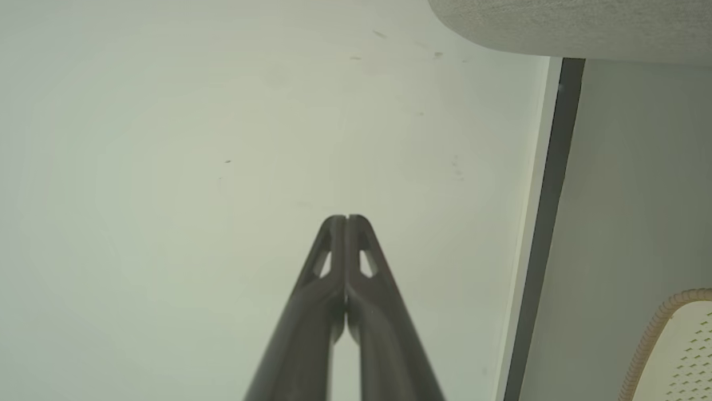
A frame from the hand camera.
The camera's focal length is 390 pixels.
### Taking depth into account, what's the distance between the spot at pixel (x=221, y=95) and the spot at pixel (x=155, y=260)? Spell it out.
three hundred twenty-two millimetres

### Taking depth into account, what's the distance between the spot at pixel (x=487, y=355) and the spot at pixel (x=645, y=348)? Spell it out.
five hundred thirteen millimetres

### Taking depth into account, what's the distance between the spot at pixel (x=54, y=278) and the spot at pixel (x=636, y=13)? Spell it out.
eight hundred sixty-one millimetres

